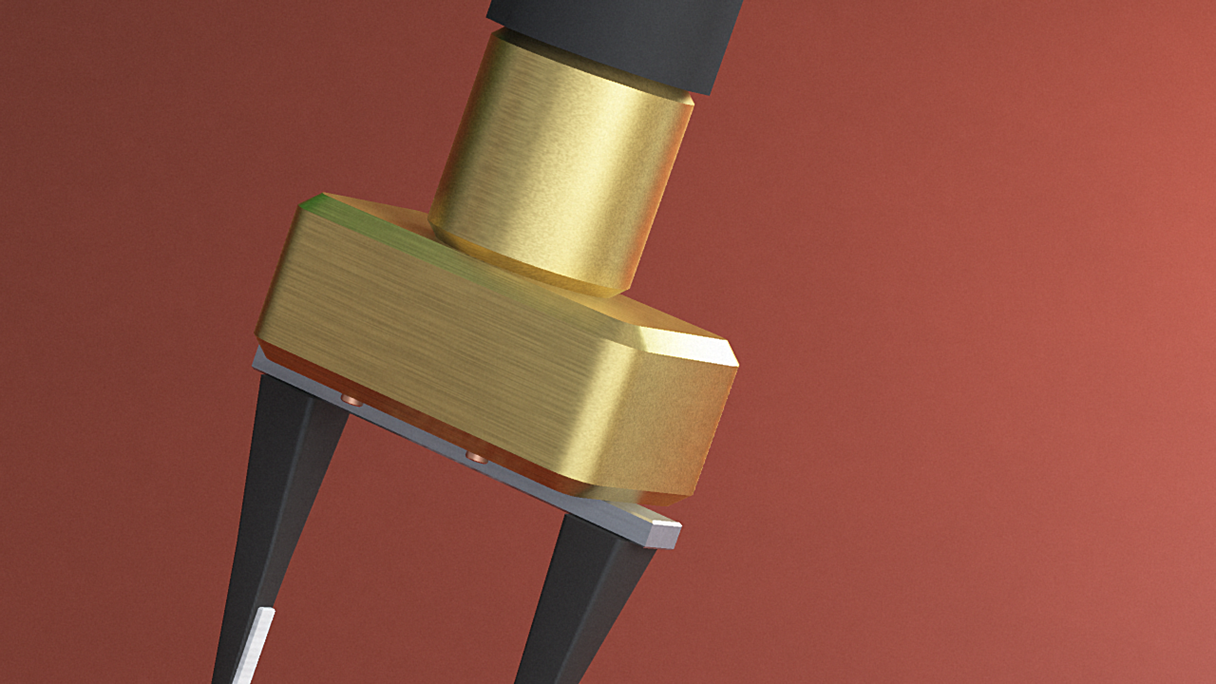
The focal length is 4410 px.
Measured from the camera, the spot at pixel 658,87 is 0.91 m away.
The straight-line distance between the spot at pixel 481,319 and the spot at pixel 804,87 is 0.89 m.
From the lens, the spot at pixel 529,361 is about 0.89 m away.
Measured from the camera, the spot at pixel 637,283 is 1.66 m away.
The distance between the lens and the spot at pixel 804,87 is 1.78 m.
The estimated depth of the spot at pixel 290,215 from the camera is 1.66 m.
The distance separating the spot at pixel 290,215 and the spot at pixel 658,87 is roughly 0.76 m.
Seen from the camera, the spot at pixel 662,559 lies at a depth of 1.53 m.
